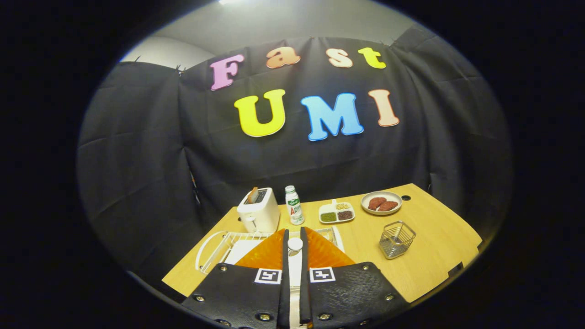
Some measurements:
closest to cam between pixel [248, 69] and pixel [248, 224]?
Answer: Pixel [248, 224].
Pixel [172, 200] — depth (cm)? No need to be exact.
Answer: It's roughly 70 cm from the lens.
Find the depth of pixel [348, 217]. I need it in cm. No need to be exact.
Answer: That's 56 cm.
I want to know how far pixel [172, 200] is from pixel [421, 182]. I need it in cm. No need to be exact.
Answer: Somewhere around 177 cm.
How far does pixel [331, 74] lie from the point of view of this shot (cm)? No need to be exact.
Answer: The depth is 76 cm.
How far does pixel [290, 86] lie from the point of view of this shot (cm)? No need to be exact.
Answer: Roughly 79 cm.
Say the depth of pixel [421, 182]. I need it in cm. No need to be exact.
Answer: Roughly 85 cm.
